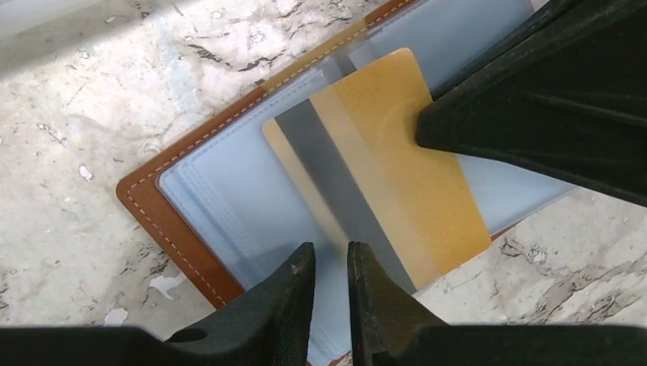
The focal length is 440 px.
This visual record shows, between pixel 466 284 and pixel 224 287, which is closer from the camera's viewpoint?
pixel 224 287

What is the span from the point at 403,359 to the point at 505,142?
0.109 metres

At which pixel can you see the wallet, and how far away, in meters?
(224, 192), 0.145 meters

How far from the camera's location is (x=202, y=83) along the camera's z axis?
0.485 feet

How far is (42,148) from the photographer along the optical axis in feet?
0.448

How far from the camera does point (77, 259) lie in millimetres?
143

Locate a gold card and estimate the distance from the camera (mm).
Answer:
(381, 165), 151 mm

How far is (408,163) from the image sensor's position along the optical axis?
152mm

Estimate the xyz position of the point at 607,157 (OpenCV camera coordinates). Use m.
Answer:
(0.082, -0.008, 0.121)

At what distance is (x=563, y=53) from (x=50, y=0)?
0.123 m

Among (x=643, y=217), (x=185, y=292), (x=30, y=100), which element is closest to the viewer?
(x=30, y=100)

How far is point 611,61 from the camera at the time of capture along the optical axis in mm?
106

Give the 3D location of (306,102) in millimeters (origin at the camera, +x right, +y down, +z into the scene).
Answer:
(-5, -26, 144)

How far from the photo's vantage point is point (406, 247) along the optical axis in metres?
0.159

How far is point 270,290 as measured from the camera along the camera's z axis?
0.325ft

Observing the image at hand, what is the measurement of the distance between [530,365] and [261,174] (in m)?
0.122

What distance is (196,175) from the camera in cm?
14.3

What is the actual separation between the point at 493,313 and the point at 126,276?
157 mm

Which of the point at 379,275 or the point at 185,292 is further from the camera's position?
the point at 185,292
